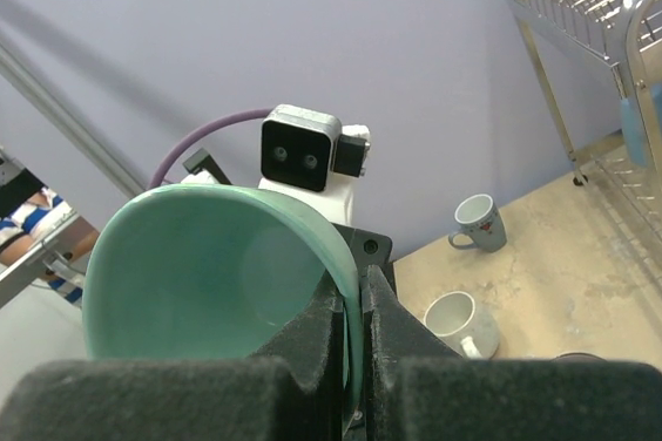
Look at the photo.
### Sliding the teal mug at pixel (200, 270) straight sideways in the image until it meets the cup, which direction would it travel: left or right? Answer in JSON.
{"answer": "right"}

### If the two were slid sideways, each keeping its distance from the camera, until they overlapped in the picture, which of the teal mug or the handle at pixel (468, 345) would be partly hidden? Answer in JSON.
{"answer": "the handle"}

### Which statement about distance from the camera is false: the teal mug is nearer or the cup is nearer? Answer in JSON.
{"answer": "the cup is nearer"}

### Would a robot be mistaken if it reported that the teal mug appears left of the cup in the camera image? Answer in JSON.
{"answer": "no"}

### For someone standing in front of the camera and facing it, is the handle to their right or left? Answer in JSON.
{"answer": "left"}

